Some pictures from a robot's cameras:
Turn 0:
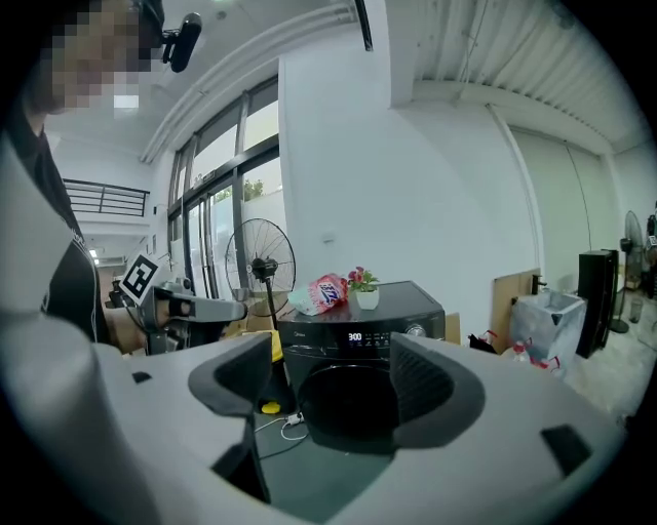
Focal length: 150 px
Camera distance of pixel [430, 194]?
The depth is 3.4 ft.
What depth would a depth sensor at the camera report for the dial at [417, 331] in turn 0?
1.3 ft or so.
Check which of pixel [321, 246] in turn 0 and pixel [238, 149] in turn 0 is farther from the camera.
Pixel [238, 149] in turn 0, it's more distant.
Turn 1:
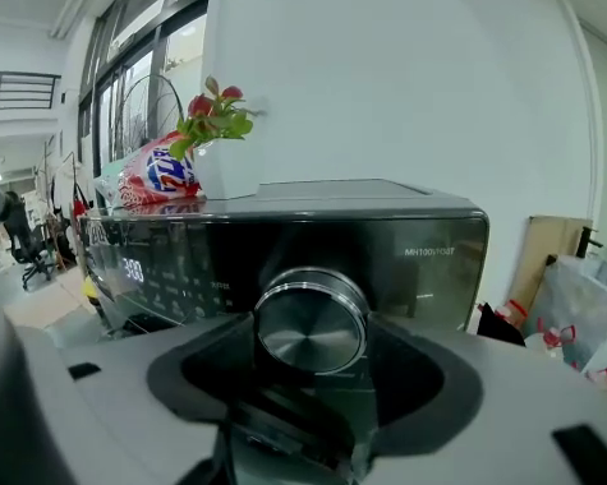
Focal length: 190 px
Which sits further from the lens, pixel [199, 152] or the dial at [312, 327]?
Pixel [199, 152], it's more distant.
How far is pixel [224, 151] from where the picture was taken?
That's 0.6 ft.
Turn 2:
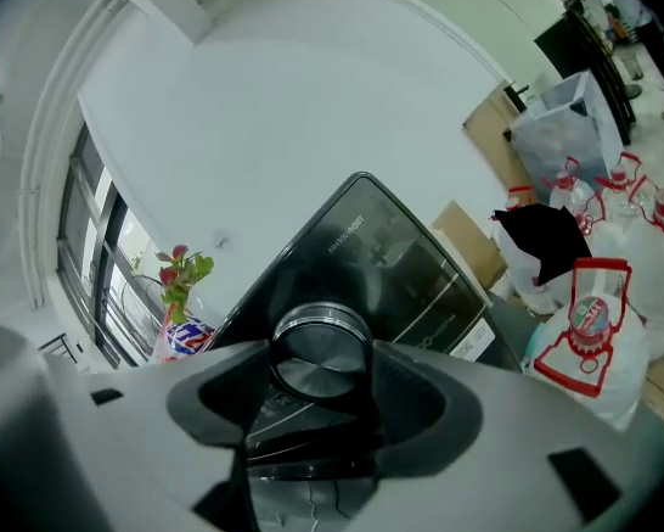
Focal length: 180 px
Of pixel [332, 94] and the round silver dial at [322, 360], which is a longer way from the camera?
That's pixel [332, 94].
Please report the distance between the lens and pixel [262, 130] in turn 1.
Roughly 2.8 ft.
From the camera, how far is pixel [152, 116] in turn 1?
The camera is 4.3 ft from pixel [152, 116] in turn 1.
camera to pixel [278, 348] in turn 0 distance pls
2.9 ft from the camera.
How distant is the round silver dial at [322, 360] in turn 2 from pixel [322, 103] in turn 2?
Around 3.4 ft.
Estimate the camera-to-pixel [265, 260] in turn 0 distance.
Approximately 3.9 ft.
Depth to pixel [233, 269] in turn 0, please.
Somewhere near 6.6 ft.
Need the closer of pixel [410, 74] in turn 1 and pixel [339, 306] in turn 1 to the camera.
It's pixel [339, 306] in turn 1.
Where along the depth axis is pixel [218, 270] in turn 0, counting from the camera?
Pixel [218, 270] in turn 0 sits about 7.0 ft away.
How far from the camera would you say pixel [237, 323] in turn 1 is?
The depth is 0.3 ft.
